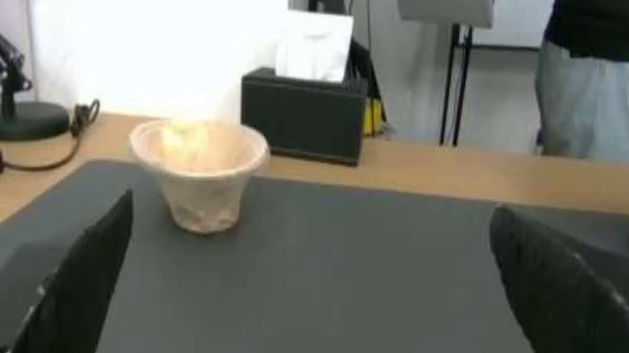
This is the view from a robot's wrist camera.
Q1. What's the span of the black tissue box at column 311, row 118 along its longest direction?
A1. Approx. 195 millimeters.

